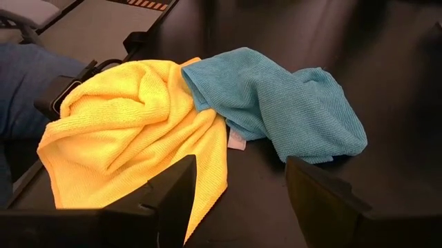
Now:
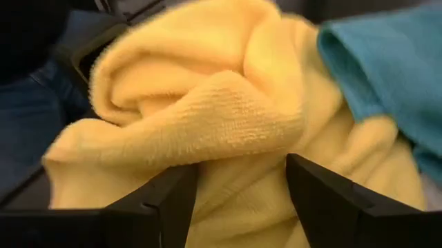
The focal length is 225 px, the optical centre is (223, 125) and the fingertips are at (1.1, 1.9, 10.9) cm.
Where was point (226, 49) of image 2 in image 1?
[128, 89]
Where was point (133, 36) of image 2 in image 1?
[80, 87]
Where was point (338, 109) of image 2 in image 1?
[191, 108]
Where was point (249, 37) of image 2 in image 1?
[139, 83]
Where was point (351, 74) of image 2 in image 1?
[196, 91]
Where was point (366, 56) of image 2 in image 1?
[198, 82]
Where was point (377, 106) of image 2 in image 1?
[206, 104]
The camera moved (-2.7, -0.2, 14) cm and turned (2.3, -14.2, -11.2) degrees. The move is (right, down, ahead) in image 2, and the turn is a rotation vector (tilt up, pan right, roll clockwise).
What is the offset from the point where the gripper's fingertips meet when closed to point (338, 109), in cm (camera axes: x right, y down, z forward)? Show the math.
Same point in image 1: (191, 108)
Lens distortion: small
Without the rotation = (191, 108) rotated by (-2.3, 14.2, 11.2) degrees = (250, 117)
Shift in x = 250 - 338 = -88 px
Pixels from centre = 250 - 223 = 27 px
Depth = (focal length · move right - pixels from centre · move ahead) / shift = (225 · (-2.7) - 27 · 14) / (-88) = (-607.5 - 378) / (-88) = -985.5 / (-88) = 11.2 cm
Right of the camera = (x - centre x) · depth / focal length = (338 - 223) · 11.2 / 225 = 5.7 cm
Down from the camera = (y - centre y) · depth / focal length = (109 - 125) · 11.2 / 225 = -0.8 cm
Offset = (right, down, depth) - fingertips = (5.7, -0.8, 11.2) - (1.1, 1.9, 10.9) = (4.6, -2.7, 0.3) cm
Between the fingers? no
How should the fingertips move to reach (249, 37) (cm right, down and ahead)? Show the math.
Same point in image 1: (139, 83)
Lens distortion: small
Without the rotation = (139, 83) rotated by (-2.3, 14.2, 11.2) degrees = (206, 85)
Shift in y = 85 - 37 = 48 px
Pixels from centre = 85 - 125 = -40 px
Depth = (focal length · move down - pixels from centre · move ahead) / shift = (225 · (-0.2) - (-40) · 14) / 48 = (-45 - (-560)) / 48 = 515 / 48 = 10.7 cm
Right of the camera = (x - centre x) · depth / focal length = (249 - 223) · 10.7 / 225 = 1.2 cm
Down from the camera = (y - centre y) · depth / focal length = (37 - 125) · 10.7 / 225 = -4.2 cm
Offset = (right, down, depth) - fingertips = (1.2, -4.2, 10.7) - (1.1, 1.9, 10.9) = (0.1, -6.1, -0.2) cm
Between the fingers? no
